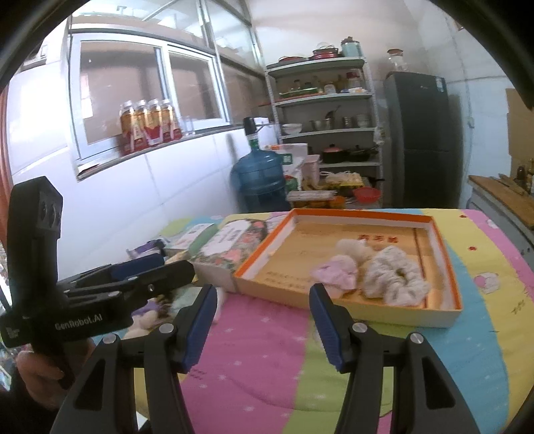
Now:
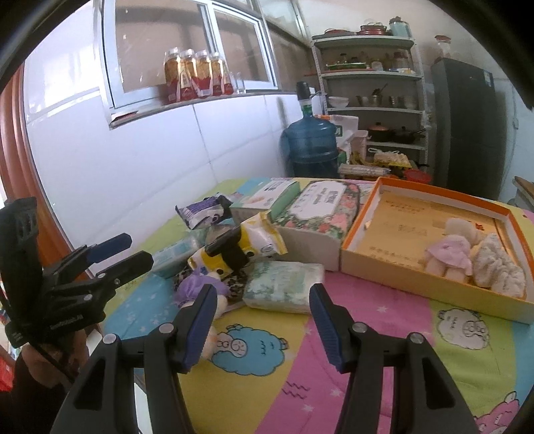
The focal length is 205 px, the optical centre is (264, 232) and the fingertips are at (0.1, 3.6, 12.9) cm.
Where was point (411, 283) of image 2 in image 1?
[291, 300]
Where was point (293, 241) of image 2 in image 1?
[201, 272]
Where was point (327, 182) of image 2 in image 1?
[237, 222]
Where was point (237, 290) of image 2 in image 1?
[166, 308]
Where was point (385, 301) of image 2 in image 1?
[269, 315]
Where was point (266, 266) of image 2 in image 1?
[184, 290]
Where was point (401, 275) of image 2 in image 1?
[278, 294]
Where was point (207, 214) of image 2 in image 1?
[148, 254]
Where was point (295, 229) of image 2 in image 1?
[201, 263]
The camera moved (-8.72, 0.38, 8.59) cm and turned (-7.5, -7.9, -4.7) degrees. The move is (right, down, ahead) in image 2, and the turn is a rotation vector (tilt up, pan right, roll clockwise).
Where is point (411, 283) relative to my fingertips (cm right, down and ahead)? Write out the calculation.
In image 1: (291, 300)
Lens distortion: too large to triangulate
Depth by eye ≈ 16.1 cm
Right of the camera ≈ 14.6 cm
Down from the camera ≈ 5.1 cm
Offset = (right, down, depth) - fingertips = (14.6, 5.1, 16.1) - (0.1, 3.6, 12.9) = (14.5, 1.5, 3.2) cm
Between the fingers? no
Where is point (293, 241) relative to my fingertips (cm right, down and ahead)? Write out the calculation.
In image 1: (201, 272)
Lens distortion: too large to triangulate
Depth by eye ≈ 23.0 cm
Right of the camera = (x - centre x) × depth / focal length = (293 - 264) × 23.0 / 205 = 3.3 cm
Down from the camera = (y - centre y) × depth / focal length = (241 - 232) × 23.0 / 205 = 1.0 cm
Offset = (right, down, depth) - fingertips = (3.3, 1.0, 23.0) - (0.1, 3.6, 12.9) = (3.2, -2.6, 10.1) cm
Between the fingers? no
